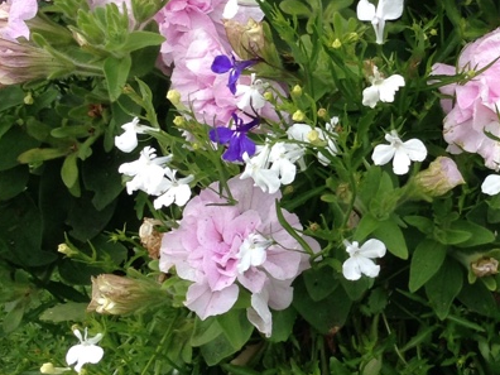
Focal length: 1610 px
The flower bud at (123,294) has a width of 1.7cm.
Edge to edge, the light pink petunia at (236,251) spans 6.1cm.
